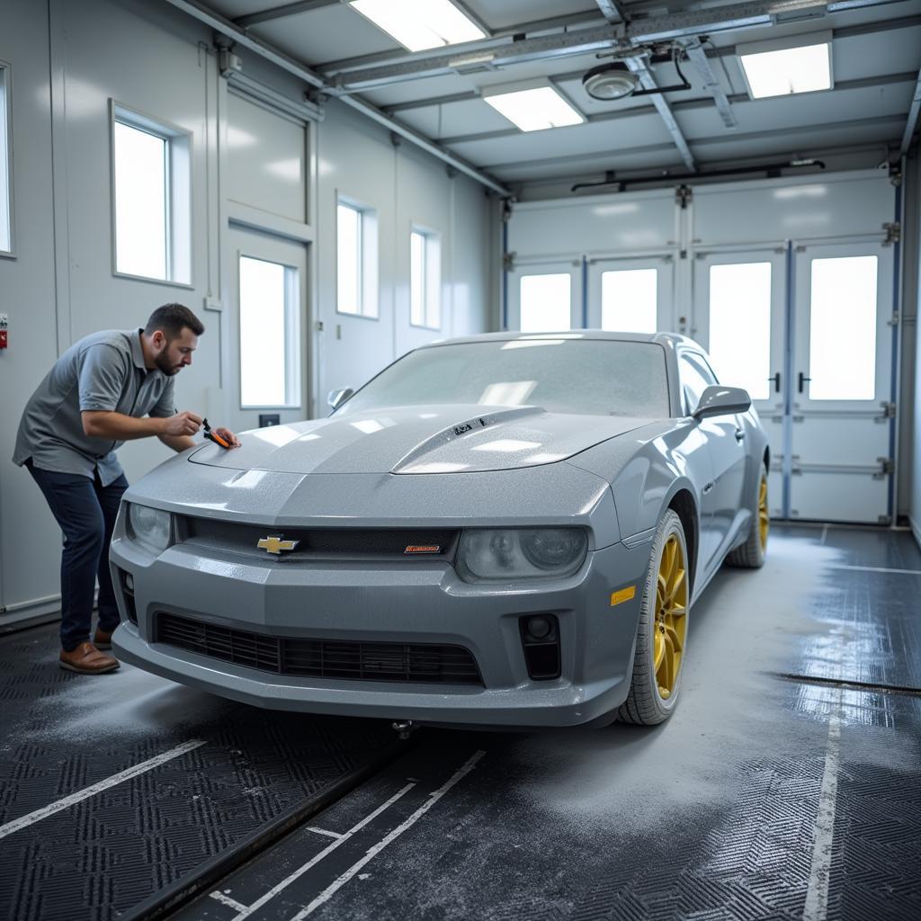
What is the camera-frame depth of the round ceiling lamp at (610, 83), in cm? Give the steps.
Edges: (582, 81), (638, 81)
Real span across the line of sight ≈ 38.6 cm
Span in pixels = 638 - 582 = 56 px
Focal length ≈ 850 px
Distance from the camera = focal length · real span / span in pixels = 850 · 38.6 / 56 = 585.9 cm
